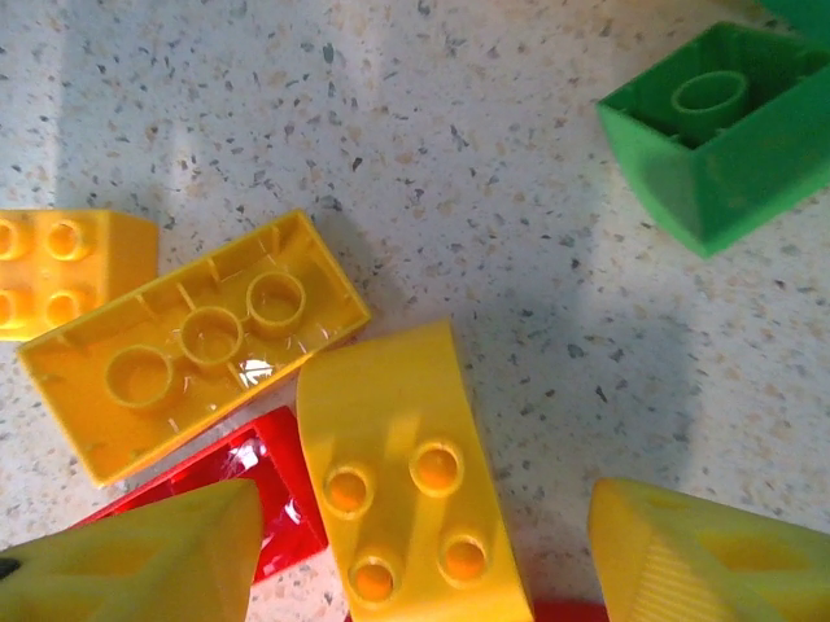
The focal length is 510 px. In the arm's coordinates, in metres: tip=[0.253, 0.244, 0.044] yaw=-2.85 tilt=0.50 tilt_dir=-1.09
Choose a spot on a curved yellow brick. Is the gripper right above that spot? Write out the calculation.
Curved yellow brick: at (402, 455)
Going straight down, the gripper lands at: (424, 504)
Gap right in the picture ≈ -0.003 m
Gap up in the picture ≈ 0.010 m
Picture right, in the arm's axes = (cos(yaw), sin(yaw)) = (cos(-2.85), sin(-2.85)) = (-0.958, -0.287)
Picture up, in the arm's axes = (-sin(yaw), cos(yaw)) = (0.287, -0.958)
Move = gap right * picture right + gap up * picture up = -0.003 * (-0.958, -0.287) + 0.010 * (0.287, -0.958) = (0.006, -0.009) m
Target = tip + move = (0.253, 0.244) + (0.006, -0.009) = (0.259, 0.235) m
Distance to move = sqrt(0.006^2 + (-0.009)^2) = 0.011 m
Lined up (within 0.02 m)? 0.011 < 0.02, so yes
